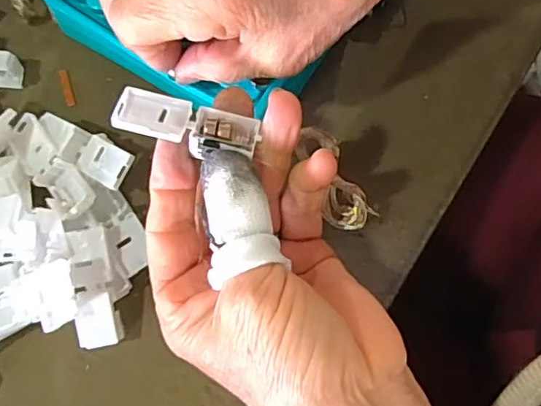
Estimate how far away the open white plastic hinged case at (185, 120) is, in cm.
21.8
